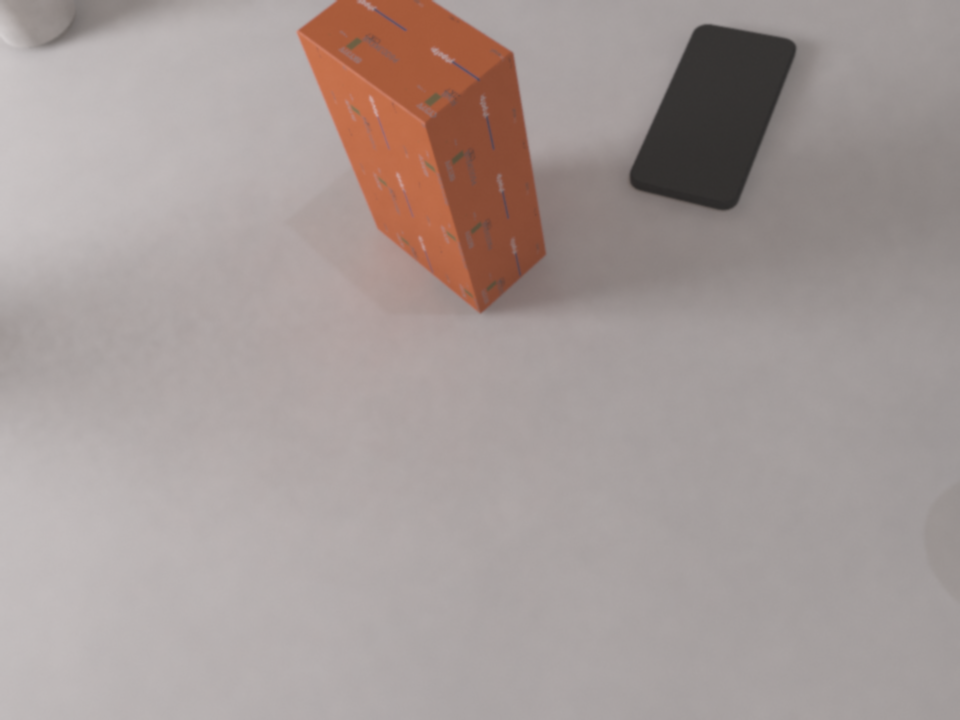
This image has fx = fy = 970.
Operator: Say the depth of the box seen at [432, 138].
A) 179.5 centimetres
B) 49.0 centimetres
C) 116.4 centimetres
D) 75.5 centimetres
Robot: B
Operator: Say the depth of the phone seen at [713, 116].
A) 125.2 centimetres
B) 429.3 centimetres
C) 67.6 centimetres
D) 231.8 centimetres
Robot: C
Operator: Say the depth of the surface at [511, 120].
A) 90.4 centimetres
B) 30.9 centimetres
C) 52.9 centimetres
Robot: C
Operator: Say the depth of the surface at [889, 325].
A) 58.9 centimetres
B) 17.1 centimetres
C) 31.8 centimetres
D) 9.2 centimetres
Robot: A
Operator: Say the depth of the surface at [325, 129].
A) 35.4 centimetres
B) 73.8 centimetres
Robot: B
